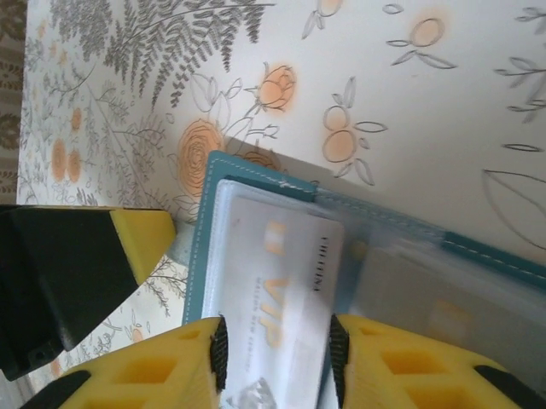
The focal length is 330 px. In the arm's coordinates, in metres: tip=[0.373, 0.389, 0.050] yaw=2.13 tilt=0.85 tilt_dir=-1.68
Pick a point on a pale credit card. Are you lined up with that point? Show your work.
Pale credit card: pixel (281, 272)
Going straight down, the gripper lands at: (318, 315)
Gap right in the picture ≈ -0.015 m
Gap up in the picture ≈ 0.013 m
Picture right, in the arm's axes = (cos(yaw), sin(yaw)) = (cos(2.13), sin(2.13)) = (-0.531, 0.848)
Picture up, in the arm's axes = (-sin(yaw), cos(yaw)) = (-0.848, -0.531)
Move = gap right · picture right + gap up · picture up = -0.015 · (-0.531, 0.848) + 0.013 · (-0.848, -0.531) = (-0.003, -0.020) m
Goal = tip + move = (0.373, 0.389) + (-0.003, -0.020) = (0.370, 0.369) m
Distance to move = √((-0.003)² + (-0.020)²) = 0.02022 m
Lined up (within 0.02 m)? 0.02022 ≥ 0.02, so no
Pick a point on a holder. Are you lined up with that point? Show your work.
Holder: pixel (200, 248)
Going straight down, the gripper lands at: (318, 315)
Gap right in the picture ≈ -0.066 m
Gap up in the picture ≈ 0.019 m
Picture right, in the arm's axes = (cos(yaw), sin(yaw)) = (cos(2.13), sin(2.13)) = (-0.531, 0.848)
Picture up, in the arm's axes = (-sin(yaw), cos(yaw)) = (-0.848, -0.531)
Move = gap right · picture right + gap up · picture up = -0.066 · (-0.531, 0.848) + 0.019 · (-0.848, -0.531) = (0.019, -0.066) m
Goal = tip + move = (0.373, 0.389) + (0.019, -0.066) = (0.392, 0.323) m
Distance to move = √(0.019² + (-0.066)²) = 0.069 m
Lined up (within 0.02 m)? 0.069 ≥ 0.02, so no
